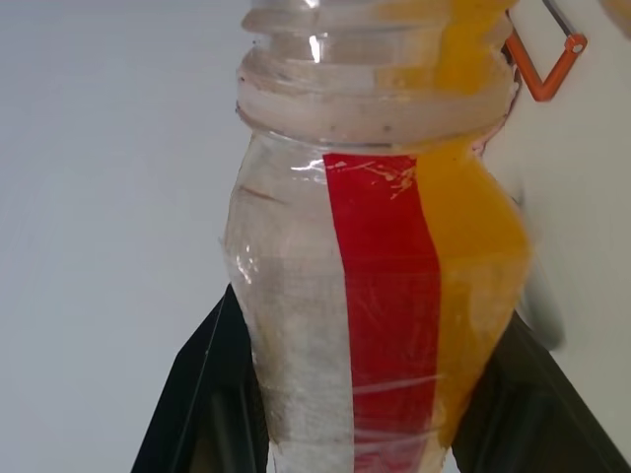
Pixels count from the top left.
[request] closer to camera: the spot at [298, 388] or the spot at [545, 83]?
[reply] The spot at [298, 388].
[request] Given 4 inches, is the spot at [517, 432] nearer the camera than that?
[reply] Yep.
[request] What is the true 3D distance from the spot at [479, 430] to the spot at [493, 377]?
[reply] Roughly 0.4 inches.
